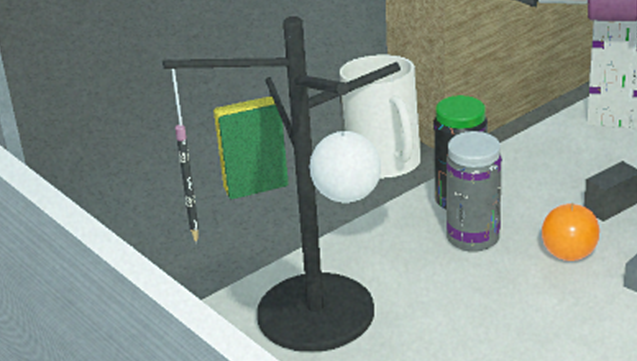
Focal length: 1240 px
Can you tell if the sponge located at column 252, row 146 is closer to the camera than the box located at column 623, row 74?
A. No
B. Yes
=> B.
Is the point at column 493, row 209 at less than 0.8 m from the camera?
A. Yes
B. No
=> B.
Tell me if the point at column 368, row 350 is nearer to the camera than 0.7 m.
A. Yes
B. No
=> B.
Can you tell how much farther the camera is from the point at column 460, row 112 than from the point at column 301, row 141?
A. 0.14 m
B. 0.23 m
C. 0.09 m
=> B.
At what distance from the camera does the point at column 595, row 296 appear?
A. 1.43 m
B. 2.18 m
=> A.
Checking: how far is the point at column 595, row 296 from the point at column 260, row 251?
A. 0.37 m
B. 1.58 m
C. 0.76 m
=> B.
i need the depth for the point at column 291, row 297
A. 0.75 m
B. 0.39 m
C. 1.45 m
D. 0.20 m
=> C.
